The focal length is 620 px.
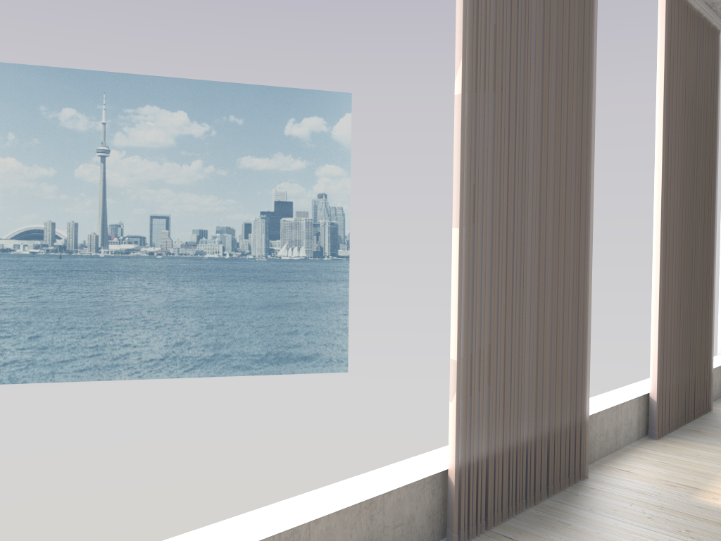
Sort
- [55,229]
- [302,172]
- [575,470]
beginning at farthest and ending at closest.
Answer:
1. [302,172]
2. [55,229]
3. [575,470]

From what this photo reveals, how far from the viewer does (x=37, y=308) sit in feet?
95.1

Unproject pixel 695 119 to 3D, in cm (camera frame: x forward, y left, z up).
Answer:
(411, -220, 99)

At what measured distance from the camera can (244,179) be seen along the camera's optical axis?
3139 centimetres

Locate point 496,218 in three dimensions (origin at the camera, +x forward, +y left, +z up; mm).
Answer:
(2446, -534, 203)

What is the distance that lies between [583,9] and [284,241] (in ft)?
96.7

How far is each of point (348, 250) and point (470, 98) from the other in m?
30.6

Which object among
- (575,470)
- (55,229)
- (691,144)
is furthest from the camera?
(55,229)

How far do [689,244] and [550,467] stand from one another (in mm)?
2121

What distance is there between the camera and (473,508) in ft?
7.80

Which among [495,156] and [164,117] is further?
[164,117]

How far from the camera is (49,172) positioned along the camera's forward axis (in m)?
29.0

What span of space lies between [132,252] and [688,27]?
2917 centimetres

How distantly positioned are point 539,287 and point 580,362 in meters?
0.55

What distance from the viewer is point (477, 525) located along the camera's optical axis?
240 centimetres

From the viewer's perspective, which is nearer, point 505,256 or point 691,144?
point 505,256

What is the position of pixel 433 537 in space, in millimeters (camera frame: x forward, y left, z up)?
(2330, -272, -997)

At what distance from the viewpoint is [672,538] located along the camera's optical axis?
241 centimetres

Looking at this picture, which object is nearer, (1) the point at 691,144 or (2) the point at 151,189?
(1) the point at 691,144

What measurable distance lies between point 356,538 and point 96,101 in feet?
103

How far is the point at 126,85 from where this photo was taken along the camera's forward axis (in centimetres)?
2983

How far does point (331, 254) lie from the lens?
32.7 m

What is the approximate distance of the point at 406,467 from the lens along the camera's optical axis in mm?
2398
